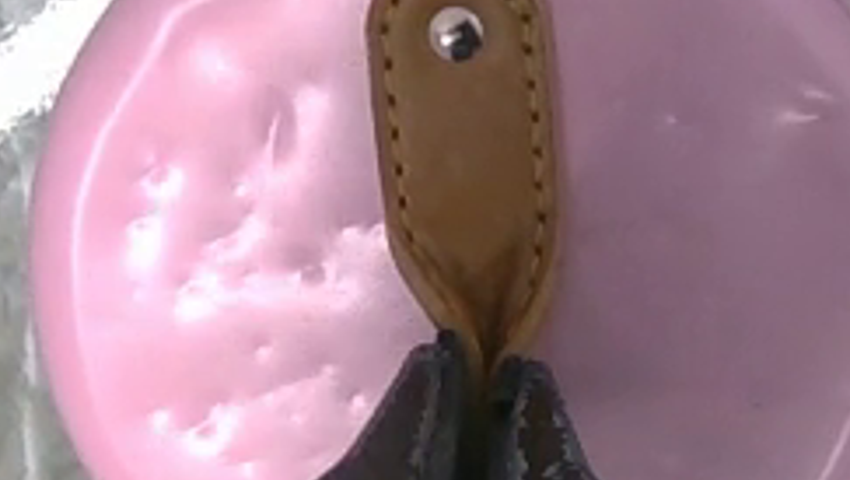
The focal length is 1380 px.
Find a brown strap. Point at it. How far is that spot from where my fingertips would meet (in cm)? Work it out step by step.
Where the fingertips would meet: pixel (493, 382), depth: about 14.9 cm
Brown strap: pixel (456, 19), depth: about 14.3 cm
Ahead = object depth - fingertip depth = 14.3 - 14.9 = -0.6 cm
Right of the fingertips: about -0.4 cm
Down from the fingertips: about -3.8 cm
Total distance = sqrt(ahead^2 + right^2 + down^2) = sqrt((-0.6)^2 + (-0.4)^2 + (-3.8)^2) = 3.9 cm
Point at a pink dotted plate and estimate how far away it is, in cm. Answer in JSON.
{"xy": [229, 317], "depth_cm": 15.0}
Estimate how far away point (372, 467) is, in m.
0.11
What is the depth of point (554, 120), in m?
0.15
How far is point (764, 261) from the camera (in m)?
0.15
